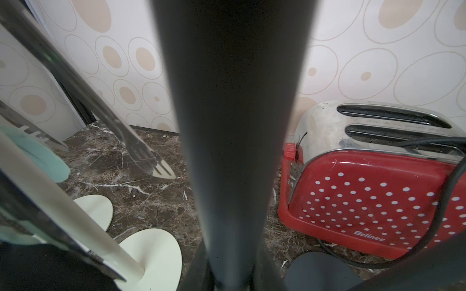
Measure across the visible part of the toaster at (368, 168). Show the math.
True size ≈ 24.0 cm
Edge pixels: (344, 246), (389, 104)
Size in the image = √((389 − 344)² + (246 − 104)²) = 149 px
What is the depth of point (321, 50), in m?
0.352
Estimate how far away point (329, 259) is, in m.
0.282
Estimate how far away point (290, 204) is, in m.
0.304
